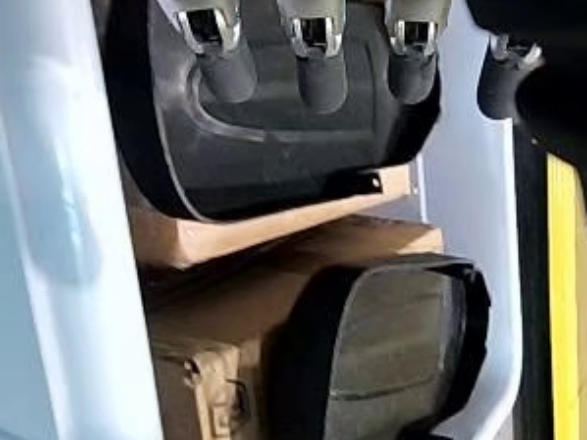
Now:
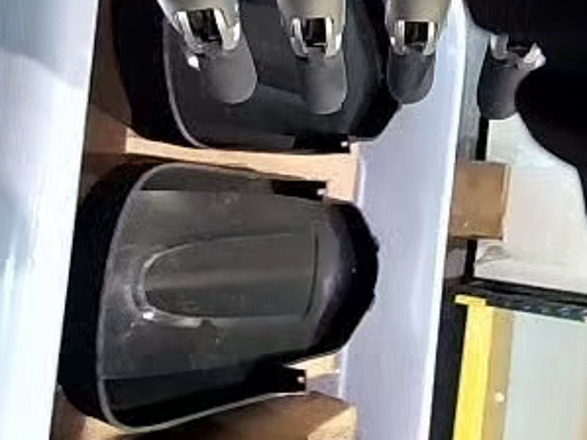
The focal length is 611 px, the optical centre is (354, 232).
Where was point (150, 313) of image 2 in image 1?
[211, 124]
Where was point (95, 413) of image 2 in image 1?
[182, 214]
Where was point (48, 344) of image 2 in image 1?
[95, 109]
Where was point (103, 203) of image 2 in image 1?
[130, 3]
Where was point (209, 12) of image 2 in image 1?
on the gripper
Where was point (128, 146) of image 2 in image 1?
out of view
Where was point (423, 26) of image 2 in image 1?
on the gripper
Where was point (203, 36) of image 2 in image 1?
on the gripper
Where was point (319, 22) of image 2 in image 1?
on the gripper
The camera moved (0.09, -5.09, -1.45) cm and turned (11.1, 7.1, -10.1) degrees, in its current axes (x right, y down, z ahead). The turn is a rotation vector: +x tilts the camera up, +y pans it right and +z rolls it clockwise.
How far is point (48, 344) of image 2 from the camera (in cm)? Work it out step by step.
Match in image 1: (95, 109)
Lens distortion: small
With the camera's turn undone = (95, 109) rotated by (-11.1, -7.1, 10.1) degrees = (26, 173)
Shift in y = 173 - 344 = -171 px
Pixels from centre = 173 - 232 = -59 px
Depth = (focal length · move down - pixels from centre · move ahead) / shift = (611 · (-5.09) - (-59) · (-1.45)) / (-171) = (-3109.99 - 85.55) / (-171) = -3195.54 / (-171) = 18.7 cm
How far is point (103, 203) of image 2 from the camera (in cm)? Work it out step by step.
Match in image 1: (130, 3)
Lens distortion: small
With the camera's turn undone = (130, 3) rotated by (-11.1, -7.1, 10.1) degrees = (90, 81)
Shift in y = 81 - 203 = -122 px
Pixels from centre = 81 - 232 = -151 px
Depth = (focal length · move down - pixels from centre · move ahead) / shift = (611 · (-5.09) - (-151) · (-1.45)) / (-122) = (-3109.99 - 218.95) / (-122) = -3328.94 / (-122) = 27.3 cm
